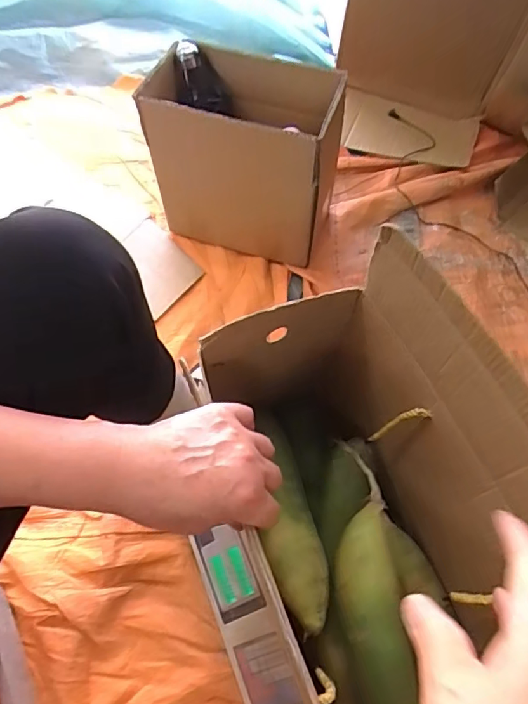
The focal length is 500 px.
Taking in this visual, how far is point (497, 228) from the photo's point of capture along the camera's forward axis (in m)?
0.928

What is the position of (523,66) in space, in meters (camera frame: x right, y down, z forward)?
(0.495, -0.546, 0.957)

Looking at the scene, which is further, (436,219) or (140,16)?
(140,16)

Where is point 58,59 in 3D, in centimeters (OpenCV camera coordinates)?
(-45.2, -64.2, 110.1)

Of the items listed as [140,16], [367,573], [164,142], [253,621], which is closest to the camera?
[367,573]

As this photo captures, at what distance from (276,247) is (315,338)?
406mm

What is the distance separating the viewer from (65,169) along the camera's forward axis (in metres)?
1.041

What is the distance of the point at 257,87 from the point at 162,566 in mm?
691

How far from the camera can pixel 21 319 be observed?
0.334 m

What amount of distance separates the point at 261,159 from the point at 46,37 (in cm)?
77.8

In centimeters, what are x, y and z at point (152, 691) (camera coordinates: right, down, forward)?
(-12.8, 39.2, 57.8)

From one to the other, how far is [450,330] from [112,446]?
0.714 feet

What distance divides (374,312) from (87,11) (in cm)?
118.1

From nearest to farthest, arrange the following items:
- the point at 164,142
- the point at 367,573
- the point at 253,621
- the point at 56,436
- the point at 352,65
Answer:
1. the point at 56,436
2. the point at 367,573
3. the point at 253,621
4. the point at 164,142
5. the point at 352,65

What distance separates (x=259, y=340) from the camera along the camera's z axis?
426 millimetres

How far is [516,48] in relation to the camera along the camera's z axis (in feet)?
3.012

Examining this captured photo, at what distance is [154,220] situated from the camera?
0.914 meters

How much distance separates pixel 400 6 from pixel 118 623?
109.7 centimetres

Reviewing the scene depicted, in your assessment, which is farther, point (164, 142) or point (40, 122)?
point (40, 122)

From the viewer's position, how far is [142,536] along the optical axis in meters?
0.646

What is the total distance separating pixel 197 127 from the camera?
2.188 feet

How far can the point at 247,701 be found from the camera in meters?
0.563
